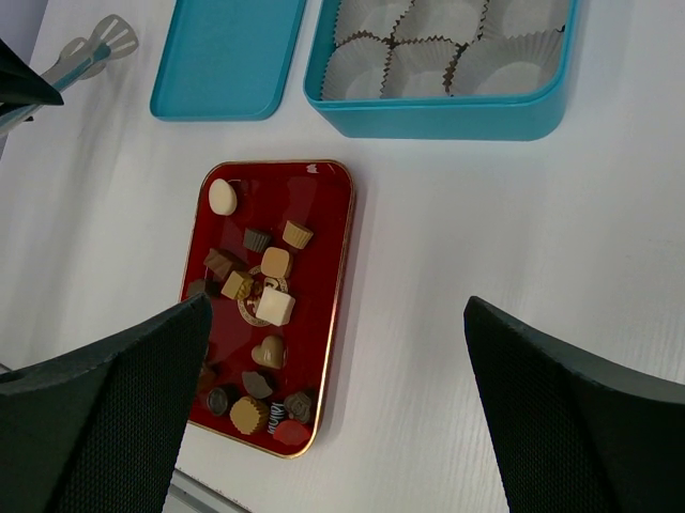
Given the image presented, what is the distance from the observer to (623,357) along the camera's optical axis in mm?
249

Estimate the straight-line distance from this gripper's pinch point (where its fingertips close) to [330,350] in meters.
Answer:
0.182

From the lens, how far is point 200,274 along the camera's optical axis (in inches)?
15.90

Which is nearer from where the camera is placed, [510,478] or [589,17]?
[510,478]

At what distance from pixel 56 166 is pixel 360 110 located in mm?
488

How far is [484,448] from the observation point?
0.275 m

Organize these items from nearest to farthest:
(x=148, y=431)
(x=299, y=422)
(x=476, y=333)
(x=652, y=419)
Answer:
1. (x=652, y=419)
2. (x=148, y=431)
3. (x=476, y=333)
4. (x=299, y=422)

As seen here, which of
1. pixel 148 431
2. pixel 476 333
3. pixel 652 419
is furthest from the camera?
pixel 476 333

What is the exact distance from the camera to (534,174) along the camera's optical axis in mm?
290

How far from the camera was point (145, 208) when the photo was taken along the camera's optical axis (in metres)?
0.471

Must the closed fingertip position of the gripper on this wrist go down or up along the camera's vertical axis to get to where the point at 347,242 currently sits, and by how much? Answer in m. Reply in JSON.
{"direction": "up", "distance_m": 0.029}

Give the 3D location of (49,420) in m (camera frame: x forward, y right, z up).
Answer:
(0.069, -0.049, -0.027)

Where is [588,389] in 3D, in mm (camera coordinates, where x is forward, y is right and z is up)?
(76, 45, -24)

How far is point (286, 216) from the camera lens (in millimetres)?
378

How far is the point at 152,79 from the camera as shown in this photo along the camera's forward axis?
50.7 cm

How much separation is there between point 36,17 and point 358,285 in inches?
29.32

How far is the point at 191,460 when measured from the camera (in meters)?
0.382

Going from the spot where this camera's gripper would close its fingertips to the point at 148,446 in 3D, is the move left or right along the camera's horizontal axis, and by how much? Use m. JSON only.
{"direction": "left", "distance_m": 0.046}

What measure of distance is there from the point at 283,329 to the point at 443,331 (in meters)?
0.137

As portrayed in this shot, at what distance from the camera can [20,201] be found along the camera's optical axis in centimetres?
60.0

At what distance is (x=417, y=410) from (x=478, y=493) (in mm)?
63

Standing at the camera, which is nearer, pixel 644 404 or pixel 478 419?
pixel 644 404

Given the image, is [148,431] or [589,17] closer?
[148,431]

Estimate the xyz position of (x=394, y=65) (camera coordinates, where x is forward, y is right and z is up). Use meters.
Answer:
(0.325, 0.039, 0.149)

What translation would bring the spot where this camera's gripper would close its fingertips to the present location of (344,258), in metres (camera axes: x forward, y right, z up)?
(0.179, 0.003, 0.016)

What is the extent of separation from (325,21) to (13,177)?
0.562 meters

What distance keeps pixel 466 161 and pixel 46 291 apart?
0.534m
